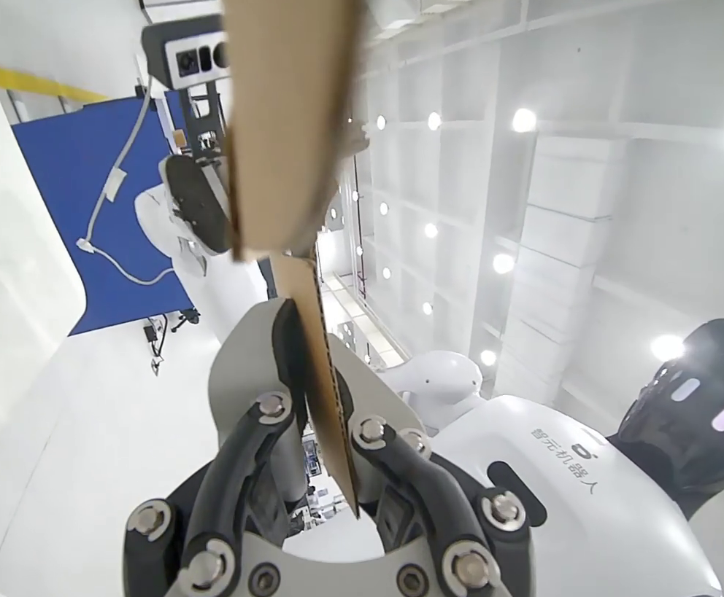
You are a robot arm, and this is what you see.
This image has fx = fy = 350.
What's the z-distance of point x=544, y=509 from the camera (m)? 0.293
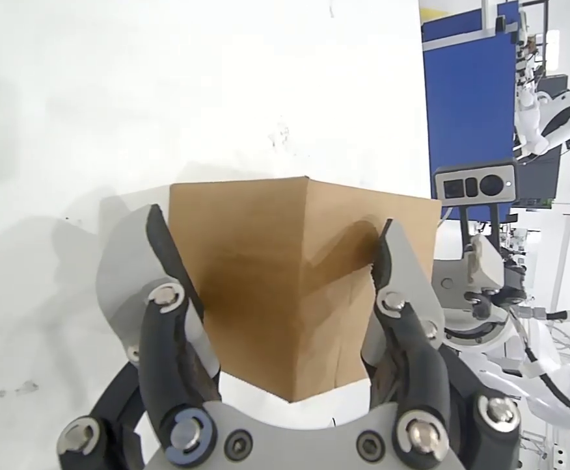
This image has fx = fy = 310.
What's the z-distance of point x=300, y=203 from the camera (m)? 0.100
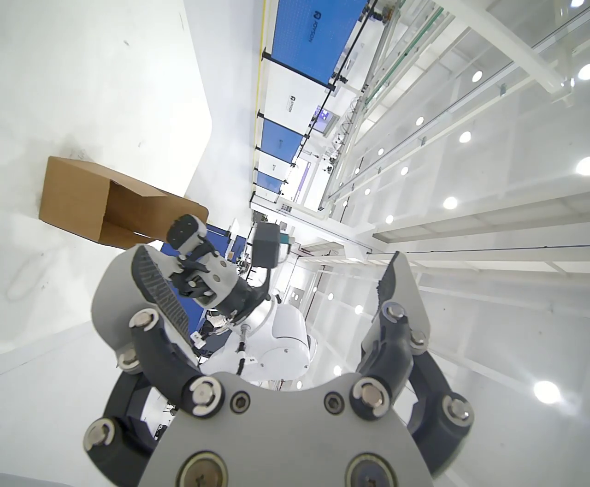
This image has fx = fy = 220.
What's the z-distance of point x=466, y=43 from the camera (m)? 3.456
